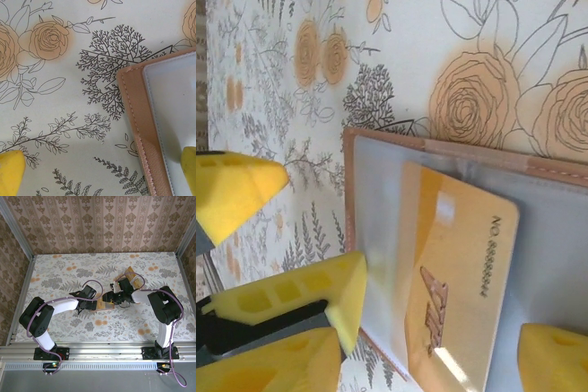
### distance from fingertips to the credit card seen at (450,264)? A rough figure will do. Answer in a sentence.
The separation between the fingertips and the credit card seen at (450,264) measures 31 mm.

